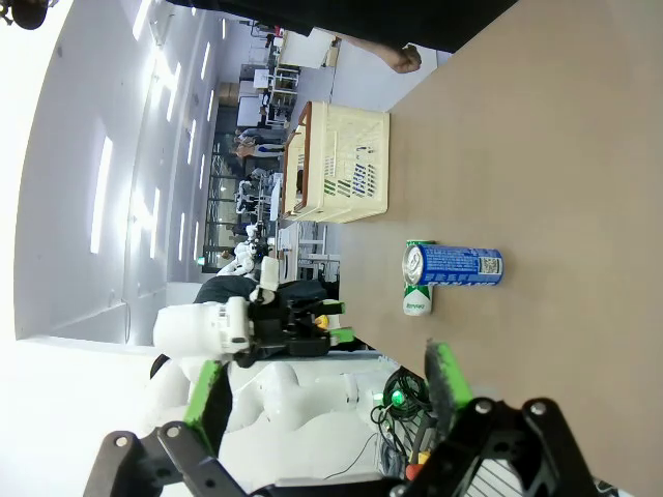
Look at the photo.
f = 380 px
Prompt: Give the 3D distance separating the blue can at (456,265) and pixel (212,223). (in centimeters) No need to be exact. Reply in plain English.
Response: The blue can at (456,265) and pixel (212,223) are 481cm apart.

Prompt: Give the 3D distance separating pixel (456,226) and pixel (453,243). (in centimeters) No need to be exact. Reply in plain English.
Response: Pixel (456,226) and pixel (453,243) are 3cm apart.

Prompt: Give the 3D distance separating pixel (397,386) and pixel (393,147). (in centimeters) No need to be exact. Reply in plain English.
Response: Pixel (397,386) and pixel (393,147) are 62cm apart.

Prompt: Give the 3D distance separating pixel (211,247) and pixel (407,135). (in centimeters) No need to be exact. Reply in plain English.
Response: Pixel (211,247) and pixel (407,135) are 447cm apart.

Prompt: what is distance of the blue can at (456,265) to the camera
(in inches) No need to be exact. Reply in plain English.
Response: The z-distance from the camera to the blue can at (456,265) is 18in.

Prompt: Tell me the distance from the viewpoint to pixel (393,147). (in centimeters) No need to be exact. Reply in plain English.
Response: Pixel (393,147) has a depth from the camera of 86cm.

